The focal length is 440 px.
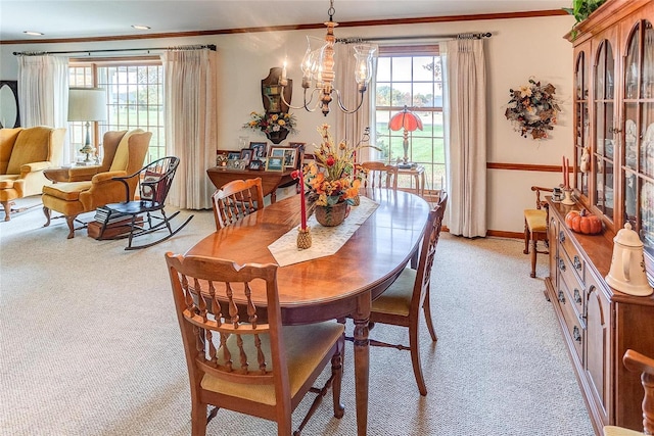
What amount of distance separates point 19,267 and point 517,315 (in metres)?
4.10

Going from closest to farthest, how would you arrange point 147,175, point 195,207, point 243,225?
point 243,225 → point 147,175 → point 195,207

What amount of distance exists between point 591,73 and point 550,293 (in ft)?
4.92

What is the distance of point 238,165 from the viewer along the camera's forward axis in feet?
18.2

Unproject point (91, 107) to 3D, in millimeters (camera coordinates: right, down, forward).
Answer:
(-2918, -1367, 5453)

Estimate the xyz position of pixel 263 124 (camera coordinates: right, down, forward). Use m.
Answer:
(-0.80, -1.18, 5.53)

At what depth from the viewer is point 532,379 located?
226 cm

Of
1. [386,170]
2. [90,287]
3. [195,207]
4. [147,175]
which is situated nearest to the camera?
[90,287]

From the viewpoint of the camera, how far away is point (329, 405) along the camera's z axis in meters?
2.05

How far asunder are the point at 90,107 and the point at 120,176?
3.65 feet

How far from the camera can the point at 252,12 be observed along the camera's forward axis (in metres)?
4.76

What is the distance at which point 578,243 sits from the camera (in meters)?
2.19

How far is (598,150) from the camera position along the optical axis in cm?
255

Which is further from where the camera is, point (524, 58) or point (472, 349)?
point (524, 58)

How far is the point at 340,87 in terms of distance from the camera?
5.10 metres

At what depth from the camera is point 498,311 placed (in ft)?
10.0

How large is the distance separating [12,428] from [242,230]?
1.31 metres

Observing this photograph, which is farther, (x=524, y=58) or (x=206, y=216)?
(x=206, y=216)

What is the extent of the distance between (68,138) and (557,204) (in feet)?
22.7

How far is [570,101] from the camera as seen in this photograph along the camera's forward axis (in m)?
4.45

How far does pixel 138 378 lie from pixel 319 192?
1333 mm

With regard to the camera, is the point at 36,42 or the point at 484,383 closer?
the point at 484,383

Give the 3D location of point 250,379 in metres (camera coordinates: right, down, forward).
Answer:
(-0.24, 0.52, 1.41)
